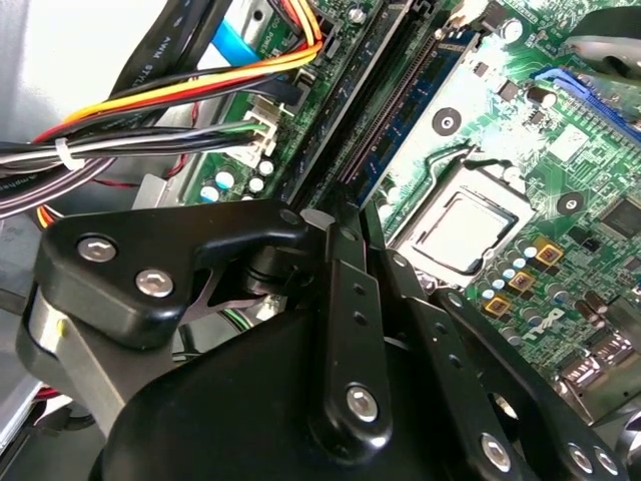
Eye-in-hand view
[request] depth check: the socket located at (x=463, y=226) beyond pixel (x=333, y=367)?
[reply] yes
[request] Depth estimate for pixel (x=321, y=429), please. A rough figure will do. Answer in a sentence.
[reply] That's 0.06 m.
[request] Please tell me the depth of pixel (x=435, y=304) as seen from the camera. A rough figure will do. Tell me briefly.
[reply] About 0.12 m from the camera.
